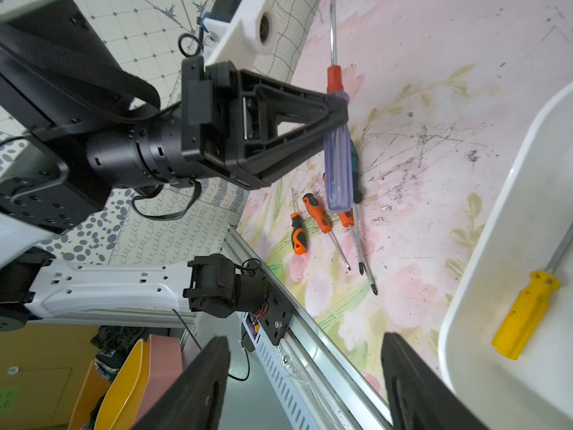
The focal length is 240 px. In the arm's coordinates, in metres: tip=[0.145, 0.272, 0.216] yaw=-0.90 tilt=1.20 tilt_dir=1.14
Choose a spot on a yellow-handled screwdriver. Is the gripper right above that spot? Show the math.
Yellow-handled screwdriver: at (526, 312)
Going straight down, the gripper lands at: (454, 354)
Offset right in the image ≈ 0.046 m
Offset up in the image ≈ 0.027 m
Image right, in the arm's axes = (cos(yaw), sin(yaw)) = (cos(-0.90), sin(-0.90)) = (0.622, -0.783)
Image up, in the arm's axes = (-sin(yaw), cos(yaw)) = (0.783, 0.622)
Move = offset right · image right + offset up · image up = 0.046 · (0.622, -0.783) + 0.027 · (0.783, 0.622) = (0.050, -0.019) m
Goal = tip + move = (0.145, 0.272) + (0.050, -0.019) = (0.195, 0.253) m
Distance to move = √(0.050² + (-0.019)²) = 0.053 m
Lined up (within 0.02 m)? 0.053 ≥ 0.02, so no
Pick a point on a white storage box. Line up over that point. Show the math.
White storage box: at (519, 223)
Going straight down, the gripper lands at: (454, 354)
Offset right in the image ≈ 0.066 m
Offset up in the image ≈ 0.086 m
Image right, in the arm's axes = (cos(yaw), sin(yaw)) = (cos(-0.90), sin(-0.90)) = (0.622, -0.783)
Image up, in the arm's axes = (-sin(yaw), cos(yaw)) = (0.783, 0.622)
Move = offset right · image right + offset up · image up = 0.066 · (0.622, -0.783) + 0.086 · (0.783, 0.622) = (0.108, 0.002) m
Goal = tip + move = (0.145, 0.272) + (0.108, 0.002) = (0.253, 0.274) m
Distance to move = √(0.108² + 0.002²) = 0.108 m
Lined up before moving (within 0.02 m)? 0.108 ≥ 0.02, so no
